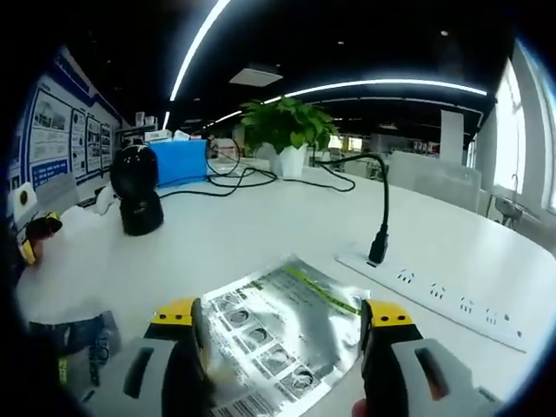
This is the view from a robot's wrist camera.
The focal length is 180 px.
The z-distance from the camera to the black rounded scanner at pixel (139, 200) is 21.0 cm.
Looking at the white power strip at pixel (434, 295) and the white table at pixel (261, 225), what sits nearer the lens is the white power strip.
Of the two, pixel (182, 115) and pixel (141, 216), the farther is pixel (182, 115).
